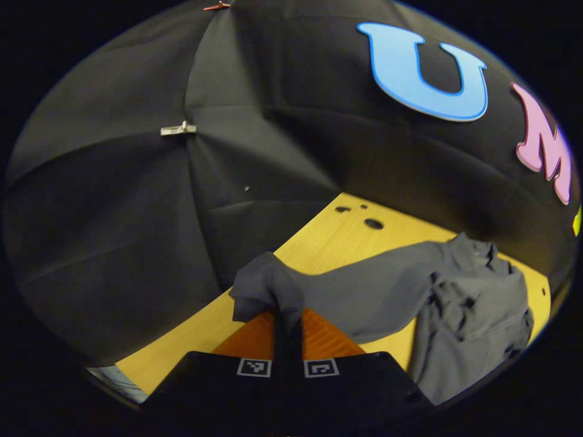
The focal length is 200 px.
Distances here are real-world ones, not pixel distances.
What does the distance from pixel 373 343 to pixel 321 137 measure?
1.800ft

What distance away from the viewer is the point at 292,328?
0.103 m

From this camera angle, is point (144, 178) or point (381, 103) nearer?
point (381, 103)

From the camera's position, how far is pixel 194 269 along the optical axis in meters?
0.602

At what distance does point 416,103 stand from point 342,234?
401 millimetres

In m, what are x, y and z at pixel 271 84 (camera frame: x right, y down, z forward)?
(-0.056, -0.449, 0.441)

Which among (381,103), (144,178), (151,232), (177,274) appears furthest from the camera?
(177,274)

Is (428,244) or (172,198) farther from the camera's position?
(172,198)

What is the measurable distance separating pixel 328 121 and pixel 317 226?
32.2 centimetres

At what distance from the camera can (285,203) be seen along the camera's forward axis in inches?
25.14

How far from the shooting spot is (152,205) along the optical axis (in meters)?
0.441

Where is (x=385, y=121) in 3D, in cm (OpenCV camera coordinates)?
(22.7, -26.7, 37.5)

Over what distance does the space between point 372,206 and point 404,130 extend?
0.947 feet

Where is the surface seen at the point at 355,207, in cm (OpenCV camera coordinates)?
(19.5, -3.9, 56.8)

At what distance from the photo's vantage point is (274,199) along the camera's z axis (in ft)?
2.069

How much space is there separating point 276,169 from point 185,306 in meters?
0.668

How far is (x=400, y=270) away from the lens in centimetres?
31.5

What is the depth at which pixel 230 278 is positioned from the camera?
2.281 feet

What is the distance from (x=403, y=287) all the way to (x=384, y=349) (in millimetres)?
127

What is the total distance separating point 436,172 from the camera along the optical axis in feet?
1.239

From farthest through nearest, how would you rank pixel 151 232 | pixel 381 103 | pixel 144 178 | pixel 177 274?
1. pixel 177 274
2. pixel 151 232
3. pixel 144 178
4. pixel 381 103

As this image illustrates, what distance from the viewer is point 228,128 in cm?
49.5

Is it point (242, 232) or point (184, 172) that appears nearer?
point (184, 172)
